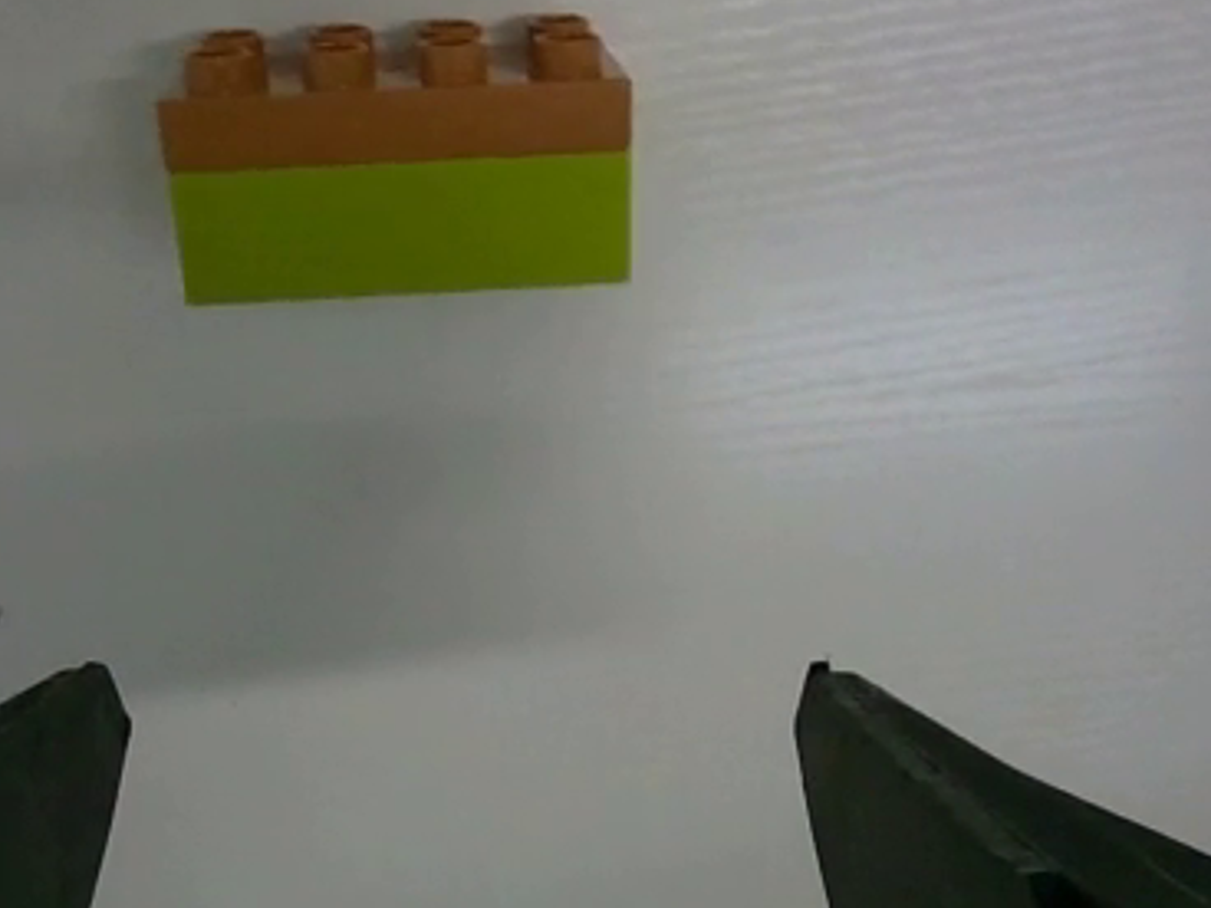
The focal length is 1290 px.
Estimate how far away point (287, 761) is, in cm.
26.2
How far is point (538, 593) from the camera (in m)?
0.25
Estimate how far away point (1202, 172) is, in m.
0.21
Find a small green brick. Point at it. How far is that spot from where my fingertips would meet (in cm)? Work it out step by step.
Where the fingertips would meet: pixel (453, 689), depth ≈ 14.9 cm
Small green brick: pixel (314, 231), depth ≈ 17.9 cm
Ahead = object depth - fingertip depth = 17.9 - 14.9 = 3.0 cm
Right of the fingertips ≈ -2.1 cm
Down from the fingertips ≈ -6.0 cm
Total distance = sqrt(ahead^2 + right^2 + down^2) = sqrt(3.0^2 + (-2.1)^2 + (-6.0)^2) = 7.0 cm
